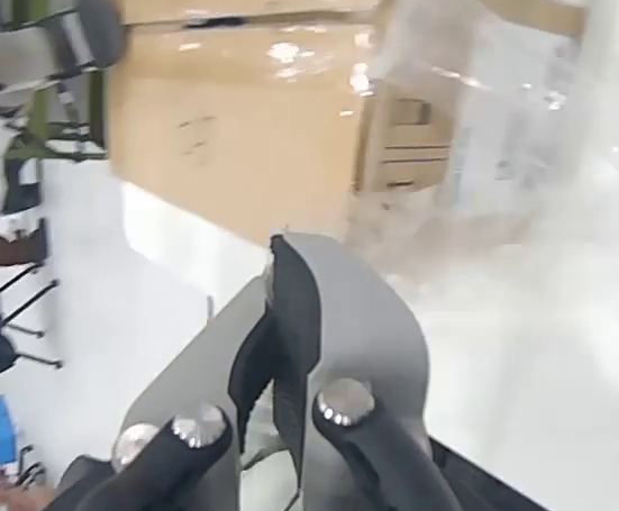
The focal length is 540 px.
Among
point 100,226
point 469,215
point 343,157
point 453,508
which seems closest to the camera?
point 453,508

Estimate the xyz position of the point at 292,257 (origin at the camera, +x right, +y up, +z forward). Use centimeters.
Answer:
(-0.4, -0.1, 11.0)

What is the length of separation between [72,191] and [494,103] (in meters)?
3.01

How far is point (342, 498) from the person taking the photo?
84 mm

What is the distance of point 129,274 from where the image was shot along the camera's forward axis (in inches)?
95.76

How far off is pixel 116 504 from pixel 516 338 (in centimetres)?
35.4

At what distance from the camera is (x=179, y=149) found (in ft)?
1.25

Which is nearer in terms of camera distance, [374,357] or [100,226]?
[374,357]

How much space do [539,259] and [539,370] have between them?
76 millimetres

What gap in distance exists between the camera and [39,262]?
330.2 cm

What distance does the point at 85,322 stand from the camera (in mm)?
2932

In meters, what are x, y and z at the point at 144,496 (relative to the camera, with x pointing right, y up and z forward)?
(-0.023, -0.033, 0.070)

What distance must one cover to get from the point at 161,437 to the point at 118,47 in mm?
409

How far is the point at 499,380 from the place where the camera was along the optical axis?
1.283 feet

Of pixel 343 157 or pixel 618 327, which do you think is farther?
pixel 618 327

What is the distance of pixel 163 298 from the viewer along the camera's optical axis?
7.245 ft

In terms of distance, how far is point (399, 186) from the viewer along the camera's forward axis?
26.4 centimetres

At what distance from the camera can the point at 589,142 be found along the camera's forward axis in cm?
32.6

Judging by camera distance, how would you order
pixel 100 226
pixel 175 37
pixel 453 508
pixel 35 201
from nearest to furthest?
pixel 453 508, pixel 175 37, pixel 100 226, pixel 35 201

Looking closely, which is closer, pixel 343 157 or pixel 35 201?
pixel 343 157

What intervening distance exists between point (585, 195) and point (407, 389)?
288mm

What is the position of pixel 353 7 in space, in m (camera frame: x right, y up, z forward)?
(0.017, 0.105, 0.233)

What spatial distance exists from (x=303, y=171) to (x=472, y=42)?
0.334 feet
